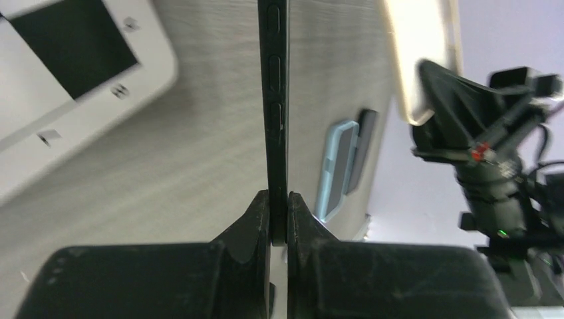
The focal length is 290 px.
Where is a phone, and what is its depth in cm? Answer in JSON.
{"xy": [339, 144], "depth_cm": 40.3}
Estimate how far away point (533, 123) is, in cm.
25.6
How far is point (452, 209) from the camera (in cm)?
65.4
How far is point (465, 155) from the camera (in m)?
0.25
